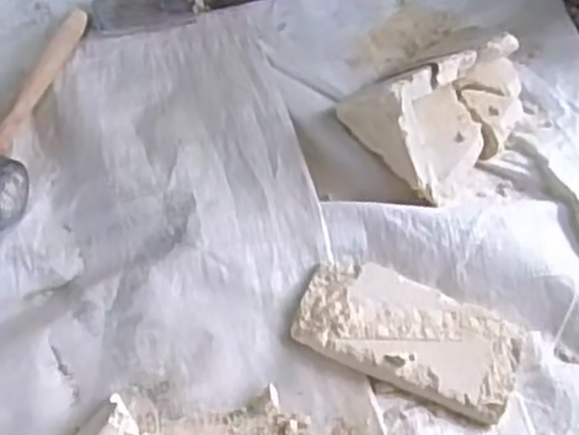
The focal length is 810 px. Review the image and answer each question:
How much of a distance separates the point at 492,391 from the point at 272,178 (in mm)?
290

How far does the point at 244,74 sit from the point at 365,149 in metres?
0.160

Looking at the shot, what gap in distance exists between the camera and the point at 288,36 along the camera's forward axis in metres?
0.921

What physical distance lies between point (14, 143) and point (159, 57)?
185 millimetres

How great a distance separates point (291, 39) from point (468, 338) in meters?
0.393

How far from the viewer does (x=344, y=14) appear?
37.34 inches

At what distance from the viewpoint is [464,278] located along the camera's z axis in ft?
2.529

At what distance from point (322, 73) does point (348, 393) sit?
0.362 meters

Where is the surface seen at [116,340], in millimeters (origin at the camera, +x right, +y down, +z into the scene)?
(-156, 111, 717)

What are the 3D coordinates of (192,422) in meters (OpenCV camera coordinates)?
(-0.085, 0.179, 0.696)

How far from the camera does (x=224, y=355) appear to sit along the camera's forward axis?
2.353ft

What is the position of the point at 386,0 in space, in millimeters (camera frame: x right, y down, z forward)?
(111, -249, 963)

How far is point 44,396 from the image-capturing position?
69.3 cm

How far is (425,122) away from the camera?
82.3 cm

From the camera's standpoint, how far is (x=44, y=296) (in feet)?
2.480

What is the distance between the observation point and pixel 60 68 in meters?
0.881

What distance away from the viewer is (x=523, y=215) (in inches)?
31.15
